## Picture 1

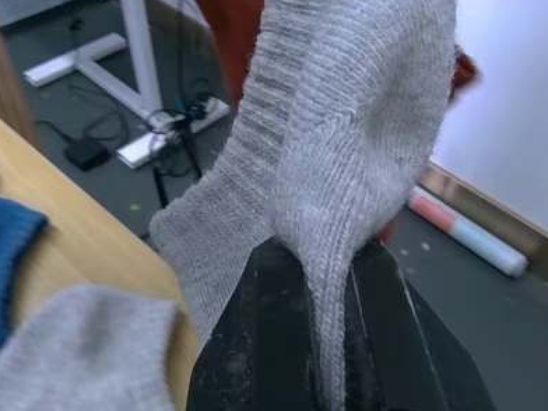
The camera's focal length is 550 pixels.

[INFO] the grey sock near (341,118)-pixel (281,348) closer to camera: pixel (281,348)
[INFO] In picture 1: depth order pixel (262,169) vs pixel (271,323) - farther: pixel (262,169)
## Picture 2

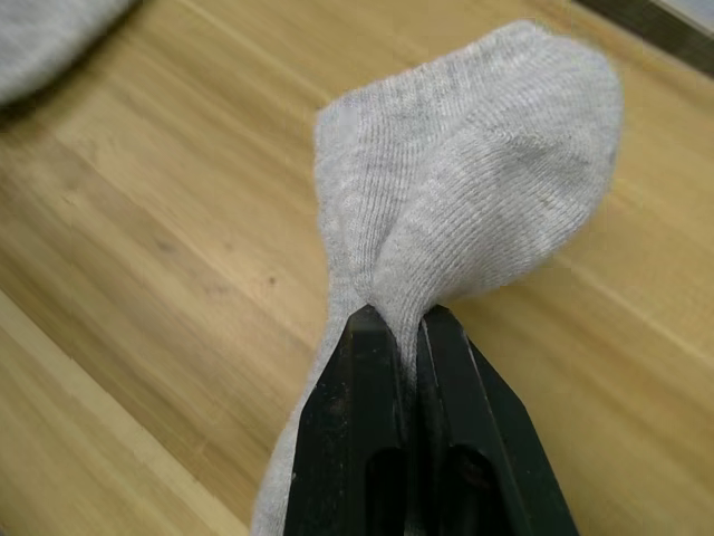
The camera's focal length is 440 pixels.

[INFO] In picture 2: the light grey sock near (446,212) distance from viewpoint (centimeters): 8.4
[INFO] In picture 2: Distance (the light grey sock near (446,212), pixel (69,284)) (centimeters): 15.8
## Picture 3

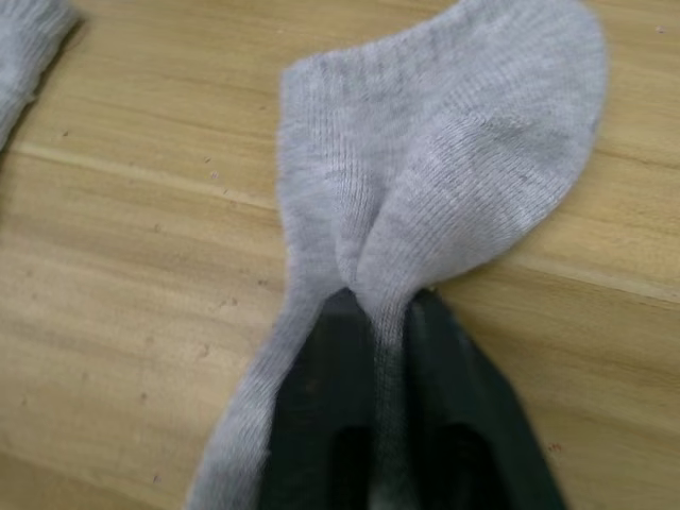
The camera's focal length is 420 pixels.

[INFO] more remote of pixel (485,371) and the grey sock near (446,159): grey sock near (446,159)
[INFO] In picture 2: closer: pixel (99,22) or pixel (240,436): pixel (240,436)
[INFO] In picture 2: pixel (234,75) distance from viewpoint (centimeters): 19.0
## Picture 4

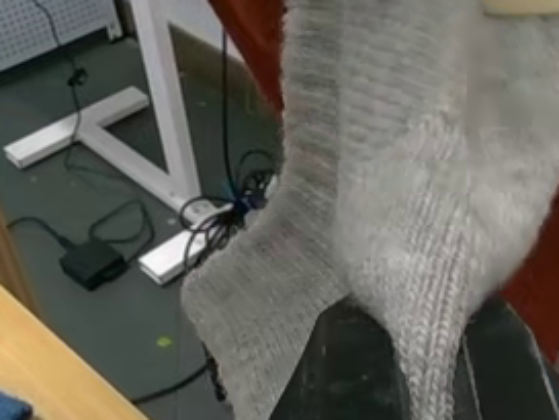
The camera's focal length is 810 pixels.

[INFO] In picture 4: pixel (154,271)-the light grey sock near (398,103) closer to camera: light grey sock near (398,103)
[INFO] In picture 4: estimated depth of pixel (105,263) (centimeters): 126.0
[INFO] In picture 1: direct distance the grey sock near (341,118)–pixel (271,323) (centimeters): 3.6
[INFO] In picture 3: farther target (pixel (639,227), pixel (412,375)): pixel (639,227)
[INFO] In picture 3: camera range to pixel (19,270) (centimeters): 11.6
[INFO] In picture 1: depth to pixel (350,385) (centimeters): 6.8
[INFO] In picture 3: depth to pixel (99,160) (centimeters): 12.3
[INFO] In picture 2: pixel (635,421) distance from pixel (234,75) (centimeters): 20.8
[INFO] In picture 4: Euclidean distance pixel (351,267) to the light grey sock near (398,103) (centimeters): 2.0
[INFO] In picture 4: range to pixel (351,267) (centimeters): 8.7
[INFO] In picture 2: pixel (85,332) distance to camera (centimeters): 16.5
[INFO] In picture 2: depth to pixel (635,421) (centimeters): 14.9
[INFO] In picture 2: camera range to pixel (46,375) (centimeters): 16.3
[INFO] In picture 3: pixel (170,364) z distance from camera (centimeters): 10.5
